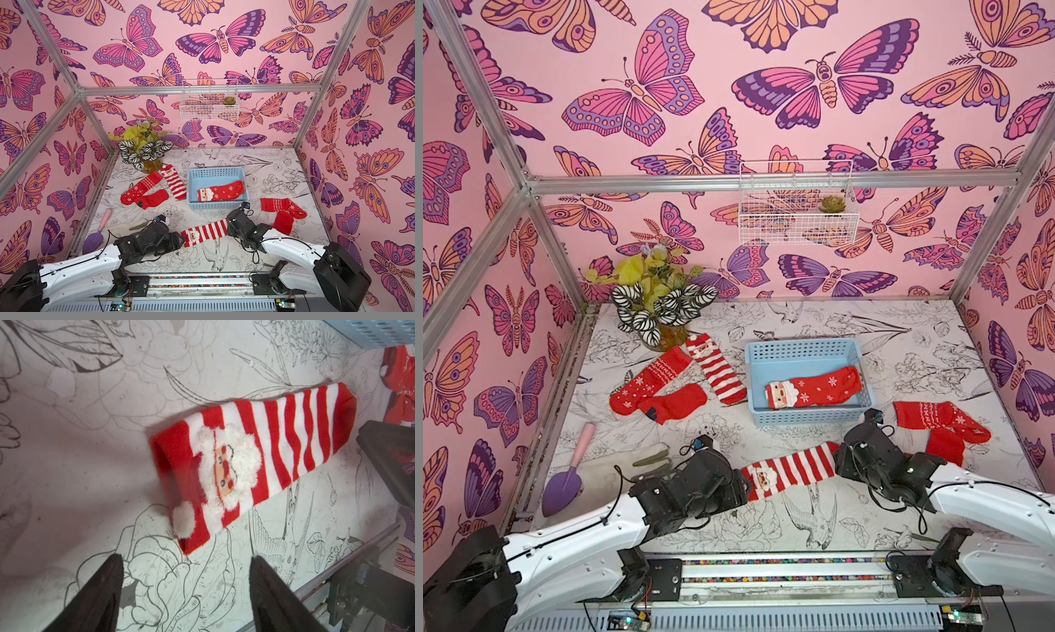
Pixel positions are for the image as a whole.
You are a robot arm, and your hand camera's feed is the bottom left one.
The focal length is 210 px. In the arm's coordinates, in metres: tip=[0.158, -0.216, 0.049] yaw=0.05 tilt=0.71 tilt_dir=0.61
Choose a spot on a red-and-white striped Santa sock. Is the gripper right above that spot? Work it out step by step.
Red-and-white striped Santa sock: pixel (255, 458)
Spot straight below the gripper: (148, 530)
Gap right in the image: about 0.089 m
Gap up in the image: about 0.034 m
Image right, in the arm's axes = (cos(yaw), sin(yaw)) = (cos(0.05), sin(0.05)) = (0.999, 0.050)
Image up, in the arm's axes = (-sin(yaw), cos(yaw)) = (-0.050, 0.999)
Move = gap right * image right + gap up * image up = 0.089 * (0.999, 0.050) + 0.034 * (-0.050, 0.999) = (0.087, 0.038) m
Target = tip + move = (0.158, -0.216) + (0.087, 0.038) = (0.245, -0.178) m
Length of the move = sqrt(0.087^2 + 0.038^2) = 0.095 m
Lined up (within 0.02 m)? 0.095 >= 0.02, so no
